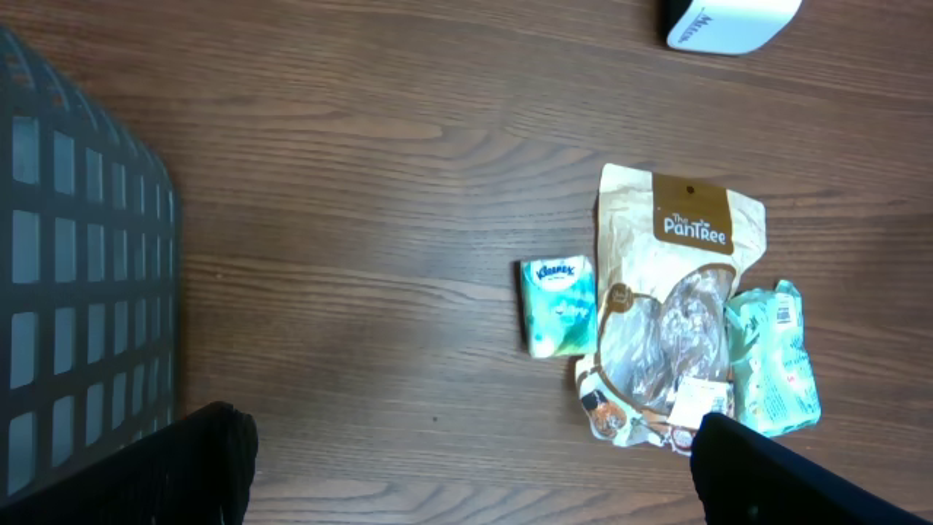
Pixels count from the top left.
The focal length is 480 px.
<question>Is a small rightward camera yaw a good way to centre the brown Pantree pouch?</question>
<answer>Yes</answer>
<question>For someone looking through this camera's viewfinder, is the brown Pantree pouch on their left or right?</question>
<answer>Right</answer>
